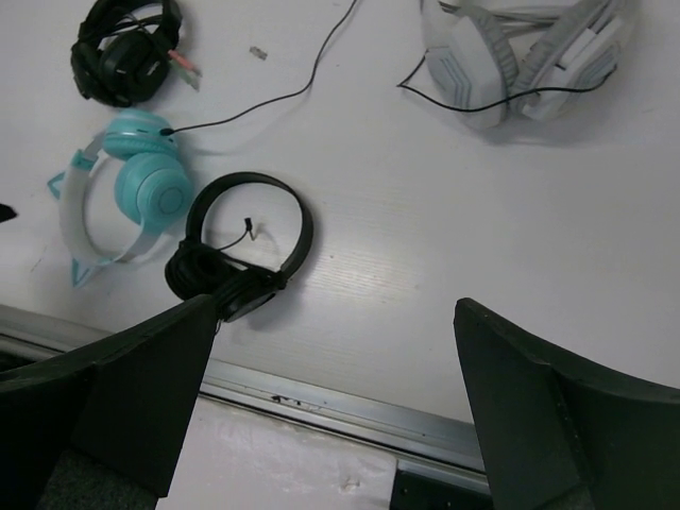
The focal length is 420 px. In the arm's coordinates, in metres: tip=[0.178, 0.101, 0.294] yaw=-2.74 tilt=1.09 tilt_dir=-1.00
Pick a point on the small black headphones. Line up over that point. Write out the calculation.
Small black headphones: pixel (199, 270)
Where the gripper would land: (432, 324)
Gap right in the image ~ -0.230 m
Gap up in the image ~ 0.053 m
Image right, in the arm's axes = (cos(yaw), sin(yaw)) = (cos(-2.74), sin(-2.74)) = (-0.920, -0.391)
Image up, in the arm's axes = (-sin(yaw), cos(yaw)) = (0.391, -0.920)
Move = gap right * image right + gap up * image up = -0.230 * (-0.920, -0.391) + 0.053 * (0.391, -0.920) = (0.232, 0.041) m
New position = tip + move = (0.178, 0.101) + (0.232, 0.041) = (0.410, 0.142) m
Length of the move = sqrt(0.232**2 + 0.041**2) = 0.236 m
Already lined up (within 0.02 m)? 0.236 >= 0.02, so no
